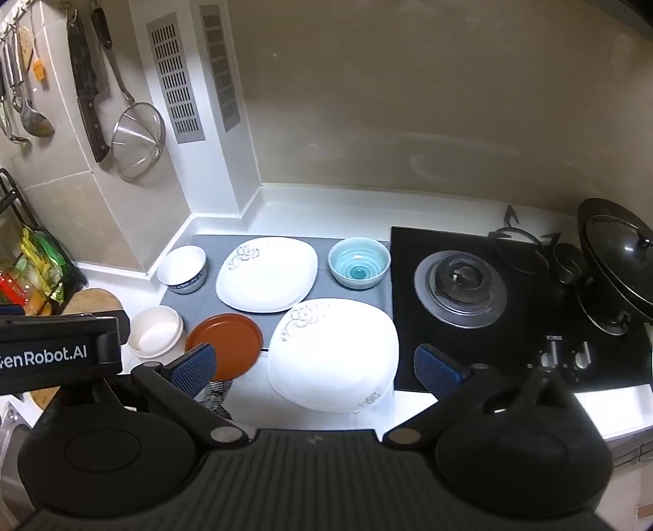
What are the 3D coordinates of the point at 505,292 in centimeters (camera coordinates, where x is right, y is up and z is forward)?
(38.1, -3.5, 54.8)

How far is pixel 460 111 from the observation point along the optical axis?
549 mm

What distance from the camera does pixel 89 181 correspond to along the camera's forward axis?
0.418 m

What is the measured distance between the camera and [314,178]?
764 mm

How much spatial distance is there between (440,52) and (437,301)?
20.28 inches

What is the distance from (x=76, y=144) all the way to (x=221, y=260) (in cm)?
41.3

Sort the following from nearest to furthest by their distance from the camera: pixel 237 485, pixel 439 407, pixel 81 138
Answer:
pixel 237 485
pixel 439 407
pixel 81 138

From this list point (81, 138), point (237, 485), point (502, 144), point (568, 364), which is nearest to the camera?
point (237, 485)

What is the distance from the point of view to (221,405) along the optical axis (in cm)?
43.1

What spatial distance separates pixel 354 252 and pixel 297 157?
0.298 m

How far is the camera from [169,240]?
0.664 meters

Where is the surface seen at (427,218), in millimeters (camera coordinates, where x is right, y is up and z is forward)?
(272, 145, 735)

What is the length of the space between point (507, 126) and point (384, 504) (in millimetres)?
751

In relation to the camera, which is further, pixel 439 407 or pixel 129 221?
pixel 129 221

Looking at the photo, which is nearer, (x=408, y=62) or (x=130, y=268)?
(x=408, y=62)

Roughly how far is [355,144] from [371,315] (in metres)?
0.407

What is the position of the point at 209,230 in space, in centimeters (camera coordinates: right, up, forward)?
(-28.7, 11.4, 74.5)

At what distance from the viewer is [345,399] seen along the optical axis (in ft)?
1.452

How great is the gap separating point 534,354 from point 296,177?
0.696m

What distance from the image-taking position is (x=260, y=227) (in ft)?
2.478

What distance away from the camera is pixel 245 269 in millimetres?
642

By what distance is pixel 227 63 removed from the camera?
1.718 ft

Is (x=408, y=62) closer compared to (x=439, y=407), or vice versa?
(x=439, y=407)
